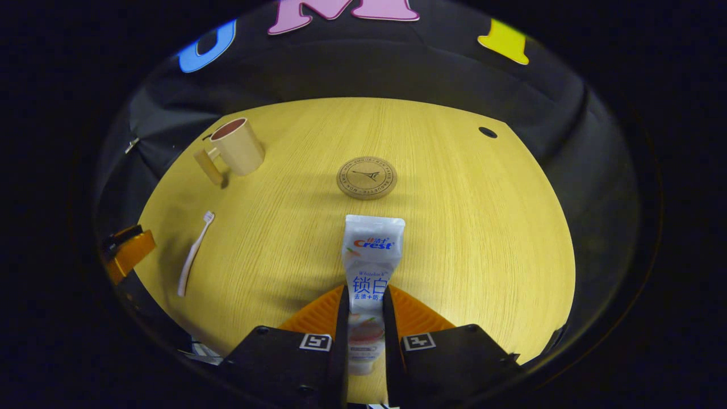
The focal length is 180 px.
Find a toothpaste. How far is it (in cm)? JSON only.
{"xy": [364, 273], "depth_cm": 12.4}
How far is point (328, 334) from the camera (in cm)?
7.3
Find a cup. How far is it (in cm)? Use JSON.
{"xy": [235, 144], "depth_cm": 22.4}
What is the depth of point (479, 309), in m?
0.161
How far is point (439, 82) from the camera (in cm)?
35.8
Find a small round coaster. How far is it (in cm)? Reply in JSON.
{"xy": [367, 174], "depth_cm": 28.5}
